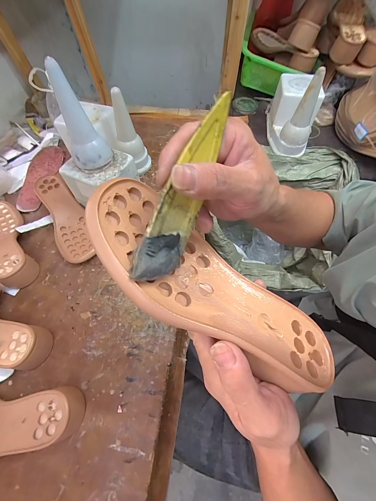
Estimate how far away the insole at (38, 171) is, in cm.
55.6
